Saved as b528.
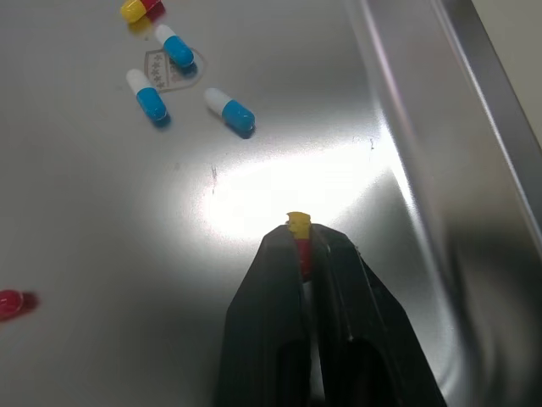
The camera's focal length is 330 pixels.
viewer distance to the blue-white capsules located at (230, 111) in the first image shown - 0.12 metres.
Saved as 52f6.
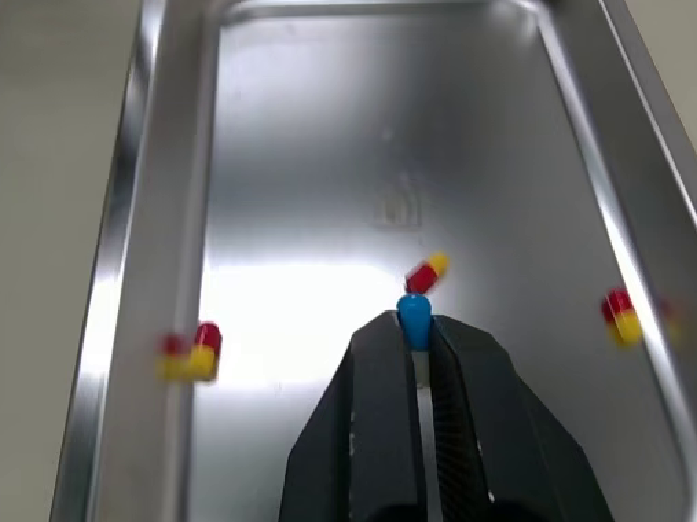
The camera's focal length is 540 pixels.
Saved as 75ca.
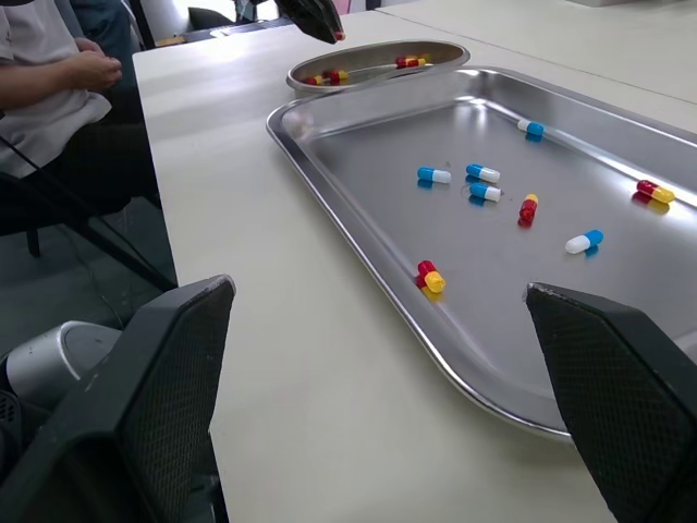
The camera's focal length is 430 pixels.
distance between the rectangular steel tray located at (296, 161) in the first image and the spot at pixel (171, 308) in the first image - 0.06 metres.
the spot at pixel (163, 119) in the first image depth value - 0.12 metres.
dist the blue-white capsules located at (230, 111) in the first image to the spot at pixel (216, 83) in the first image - 0.02 metres.
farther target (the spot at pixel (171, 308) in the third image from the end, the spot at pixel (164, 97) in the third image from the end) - The spot at pixel (164, 97) in the third image from the end.
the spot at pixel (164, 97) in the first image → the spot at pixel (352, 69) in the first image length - 0.07 metres.
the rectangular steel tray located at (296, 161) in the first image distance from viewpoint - 0.12 metres.
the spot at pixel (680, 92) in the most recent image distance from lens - 0.34 metres.
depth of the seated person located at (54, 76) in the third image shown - 0.85 metres.
